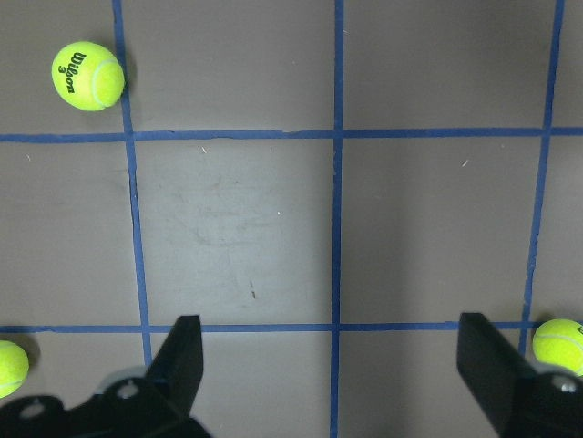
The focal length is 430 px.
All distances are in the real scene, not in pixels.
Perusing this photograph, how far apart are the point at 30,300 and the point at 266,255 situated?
0.984 ft

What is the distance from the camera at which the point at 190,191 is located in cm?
49.9

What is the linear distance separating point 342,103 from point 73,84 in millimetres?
277

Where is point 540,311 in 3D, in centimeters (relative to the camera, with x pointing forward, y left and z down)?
(53.3, -30.3, 11.8)

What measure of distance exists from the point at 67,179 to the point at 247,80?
0.782ft

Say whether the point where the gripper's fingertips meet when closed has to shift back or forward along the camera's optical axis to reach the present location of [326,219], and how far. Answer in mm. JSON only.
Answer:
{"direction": "forward", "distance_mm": 348}

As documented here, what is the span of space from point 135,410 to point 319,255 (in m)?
0.43

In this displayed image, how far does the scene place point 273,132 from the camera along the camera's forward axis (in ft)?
1.59

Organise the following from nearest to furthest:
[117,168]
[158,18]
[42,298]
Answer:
[158,18], [117,168], [42,298]

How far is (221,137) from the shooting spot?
486 mm

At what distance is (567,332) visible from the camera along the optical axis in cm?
49.4

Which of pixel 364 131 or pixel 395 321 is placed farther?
pixel 395 321

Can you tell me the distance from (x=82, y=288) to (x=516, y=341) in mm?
548

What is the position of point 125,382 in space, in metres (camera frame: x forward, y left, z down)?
(0.100, 0.041, 0.039)

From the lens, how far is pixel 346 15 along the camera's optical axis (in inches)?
18.06

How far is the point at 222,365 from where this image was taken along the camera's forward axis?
548 millimetres

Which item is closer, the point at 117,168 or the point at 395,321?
the point at 117,168

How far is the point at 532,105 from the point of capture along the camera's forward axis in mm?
479

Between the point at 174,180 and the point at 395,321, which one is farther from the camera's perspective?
the point at 395,321

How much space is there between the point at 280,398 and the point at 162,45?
45.2 cm

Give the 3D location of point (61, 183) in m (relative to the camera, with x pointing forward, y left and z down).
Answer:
(0.496, 0.277, -0.039)

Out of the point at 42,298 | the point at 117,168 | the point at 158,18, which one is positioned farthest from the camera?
the point at 42,298

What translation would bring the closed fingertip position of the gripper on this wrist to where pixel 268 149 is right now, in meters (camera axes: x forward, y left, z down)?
(0.330, 0.047, -0.117)

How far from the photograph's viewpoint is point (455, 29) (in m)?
0.46

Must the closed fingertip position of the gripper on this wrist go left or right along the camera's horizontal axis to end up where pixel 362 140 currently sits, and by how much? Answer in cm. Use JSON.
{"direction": "right", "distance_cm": 6.1}

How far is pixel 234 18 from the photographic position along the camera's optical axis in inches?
18.07

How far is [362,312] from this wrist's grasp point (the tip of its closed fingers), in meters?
0.39
